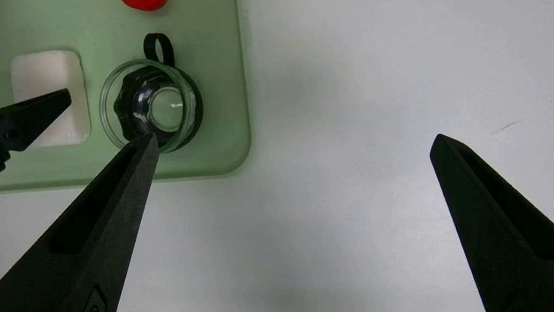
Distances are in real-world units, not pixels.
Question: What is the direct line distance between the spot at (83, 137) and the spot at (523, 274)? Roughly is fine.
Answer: About 35 centimetres

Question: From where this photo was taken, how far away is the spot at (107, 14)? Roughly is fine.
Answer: About 33 centimetres

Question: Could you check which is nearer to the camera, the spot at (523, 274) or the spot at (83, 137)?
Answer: The spot at (523, 274)

